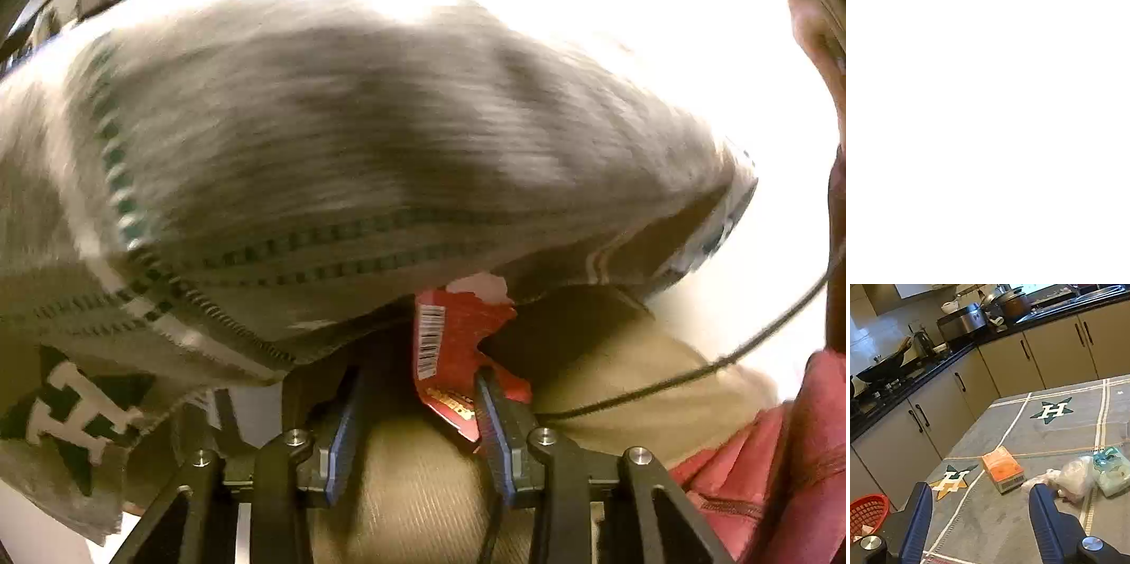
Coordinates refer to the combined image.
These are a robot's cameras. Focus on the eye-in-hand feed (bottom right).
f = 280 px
Q1. Guess how far the orange box located at column 1001, row 469 is from the lens.
A1. 45.4 cm

Q2. More than 4 cm wide: is that true of the orange box located at column 1001, row 469? (yes/no)
A2. yes

